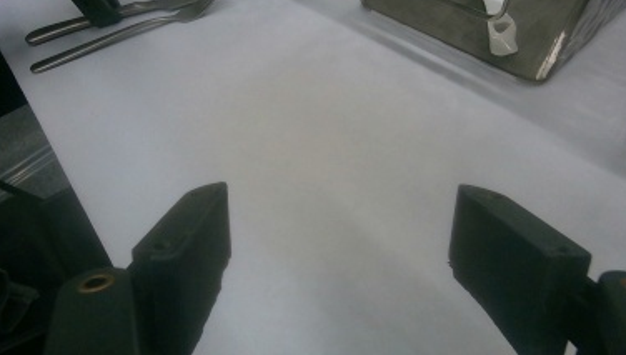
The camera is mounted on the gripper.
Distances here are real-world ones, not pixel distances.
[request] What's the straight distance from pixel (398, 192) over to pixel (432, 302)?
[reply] 58 mm
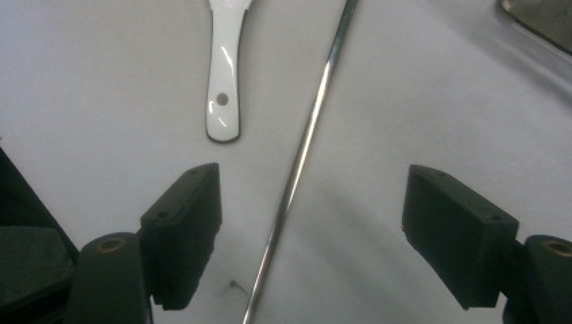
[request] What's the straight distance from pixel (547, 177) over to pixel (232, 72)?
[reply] 158 mm
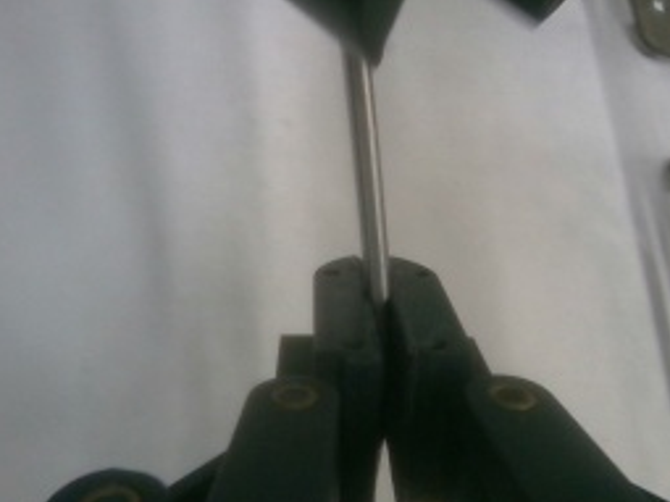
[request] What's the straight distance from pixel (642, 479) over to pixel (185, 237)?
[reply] 160 mm
